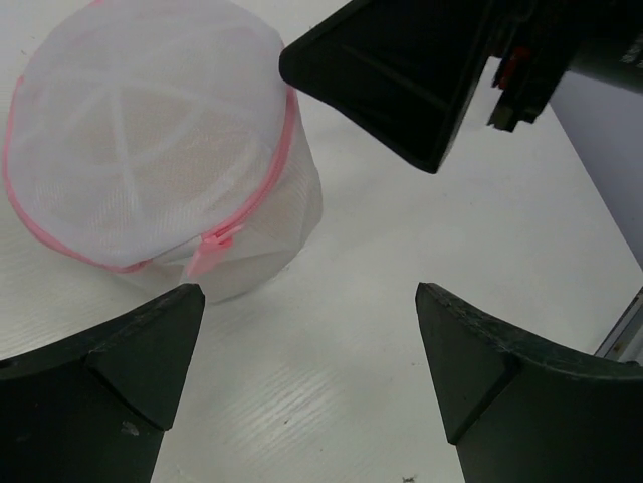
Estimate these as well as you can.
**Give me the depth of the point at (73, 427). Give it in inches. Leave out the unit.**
2.9

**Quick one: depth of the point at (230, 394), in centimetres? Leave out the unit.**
27.2

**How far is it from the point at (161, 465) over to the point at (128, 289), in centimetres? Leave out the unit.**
11.2

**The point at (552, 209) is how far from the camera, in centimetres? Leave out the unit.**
52.8

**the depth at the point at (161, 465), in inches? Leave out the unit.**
9.5

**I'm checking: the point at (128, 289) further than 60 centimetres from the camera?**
nope

